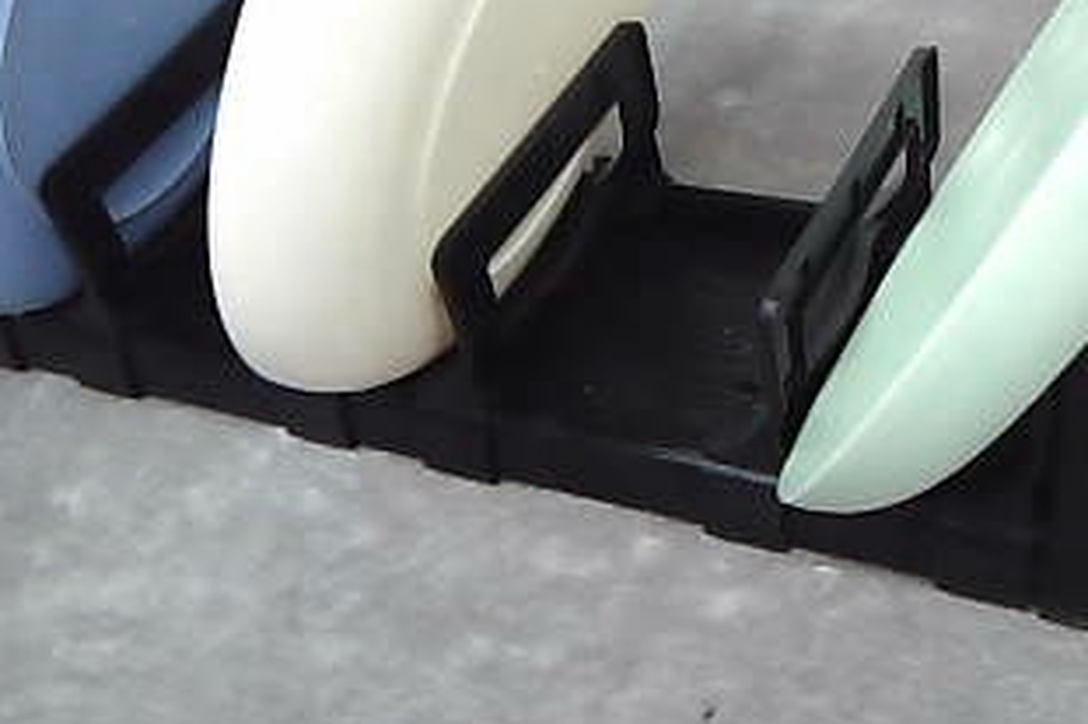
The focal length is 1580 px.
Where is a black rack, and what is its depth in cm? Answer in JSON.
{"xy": [652, 365], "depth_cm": 44.5}
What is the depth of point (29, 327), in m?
0.49
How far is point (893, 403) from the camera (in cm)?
28.4
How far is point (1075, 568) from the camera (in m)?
0.35
